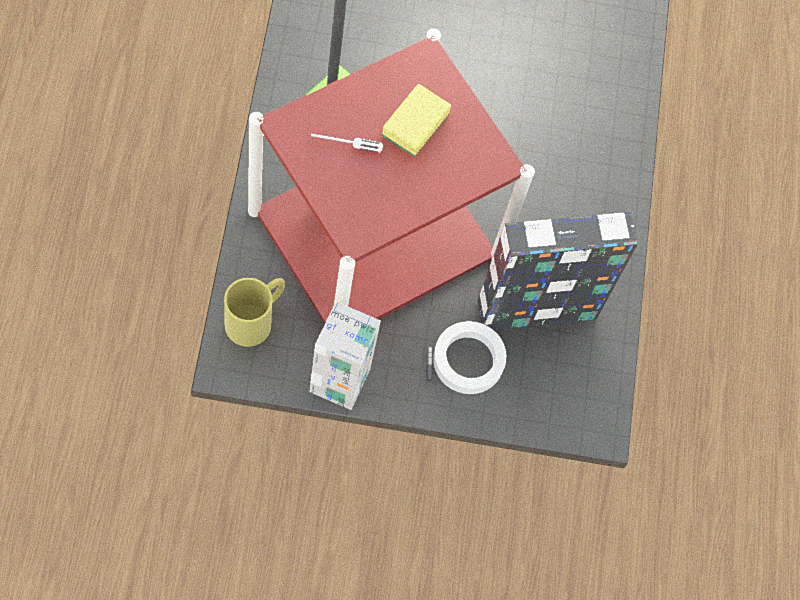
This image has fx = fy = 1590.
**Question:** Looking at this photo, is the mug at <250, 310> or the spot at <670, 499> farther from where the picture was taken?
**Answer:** the spot at <670, 499>

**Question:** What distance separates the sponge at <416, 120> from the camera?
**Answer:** approx. 2.23 meters

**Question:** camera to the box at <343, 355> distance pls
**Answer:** approx. 2.22 meters

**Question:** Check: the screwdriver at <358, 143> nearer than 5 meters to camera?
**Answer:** yes

